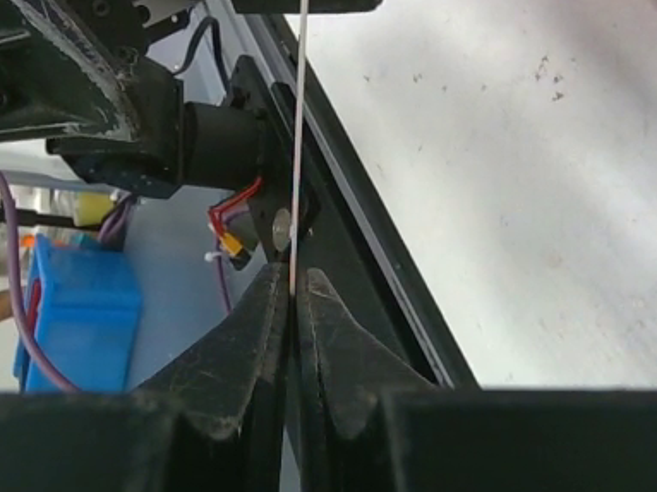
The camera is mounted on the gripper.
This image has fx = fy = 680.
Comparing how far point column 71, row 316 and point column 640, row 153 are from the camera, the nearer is point column 640, row 153.
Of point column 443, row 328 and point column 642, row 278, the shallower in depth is point column 642, row 278.
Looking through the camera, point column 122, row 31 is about 20 cm away.
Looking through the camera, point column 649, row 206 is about 24 cm away.
